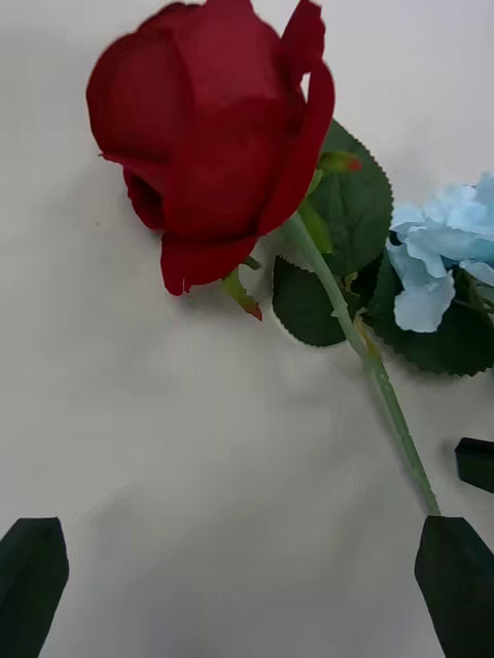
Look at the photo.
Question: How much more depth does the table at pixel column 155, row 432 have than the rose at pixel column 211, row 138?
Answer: 52 millimetres.

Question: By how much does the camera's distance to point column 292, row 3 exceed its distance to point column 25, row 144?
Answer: 55 millimetres.

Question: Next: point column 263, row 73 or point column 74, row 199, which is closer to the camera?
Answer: Point column 263, row 73.

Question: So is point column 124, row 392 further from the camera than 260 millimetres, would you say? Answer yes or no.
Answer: No.

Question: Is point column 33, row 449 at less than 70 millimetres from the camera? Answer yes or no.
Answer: No.

